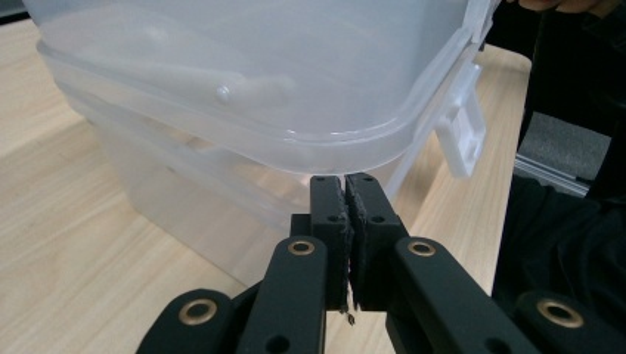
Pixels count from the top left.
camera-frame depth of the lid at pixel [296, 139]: 96 millimetres
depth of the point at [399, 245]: 75 millimetres
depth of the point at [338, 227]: 81 millimetres
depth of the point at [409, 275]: 65 millimetres
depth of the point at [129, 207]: 230 millimetres
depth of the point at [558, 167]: 1310 millimetres
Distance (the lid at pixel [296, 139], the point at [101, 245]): 182 millimetres
